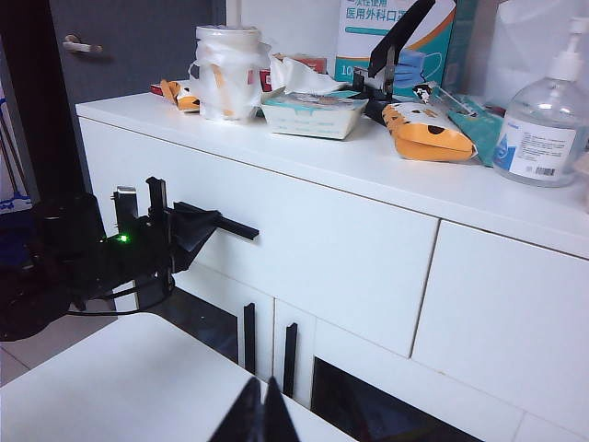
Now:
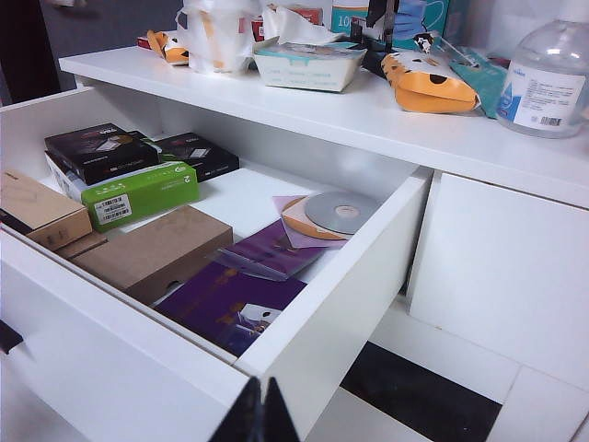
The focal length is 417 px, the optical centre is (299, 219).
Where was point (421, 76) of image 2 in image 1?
[420, 127]
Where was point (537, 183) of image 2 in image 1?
[532, 232]
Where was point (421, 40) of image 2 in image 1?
[419, 91]
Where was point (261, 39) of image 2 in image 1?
[268, 88]
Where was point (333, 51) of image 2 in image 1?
[336, 100]
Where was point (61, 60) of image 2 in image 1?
[77, 105]
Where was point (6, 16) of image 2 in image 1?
[24, 59]
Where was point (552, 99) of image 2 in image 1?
[545, 151]
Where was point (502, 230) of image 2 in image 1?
[501, 276]
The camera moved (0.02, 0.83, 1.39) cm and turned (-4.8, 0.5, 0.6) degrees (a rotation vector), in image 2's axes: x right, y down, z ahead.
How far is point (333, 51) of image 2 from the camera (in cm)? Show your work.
Match in image 1: (336, 100)
Lens distortion: small
Corrected for the turn = (336, 100) rotated by (4.8, -0.5, -0.6) degrees = (332, 61)
Disparity in y = 61 - 51 = 10 px
Pixels from centre = 61 - 219 = -158 px
Depth = (focal length × move down - pixels from centre × move ahead) / disparity = (417 × 0.83 - (-158) × 1.39) / 10 = (346.11 - (-219.62)) / 10 = 565.73 / 10 = 56.6 cm
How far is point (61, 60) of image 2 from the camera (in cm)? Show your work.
Match in image 1: (77, 105)
Lens distortion: small
Corrected for the turn = (77, 105) rotated by (4.8, -0.5, -0.6) degrees = (65, 68)
Disparity in y = 68 - 60 = 8 px, too small to triangulate
Depth by eye ≈ 64.1 cm
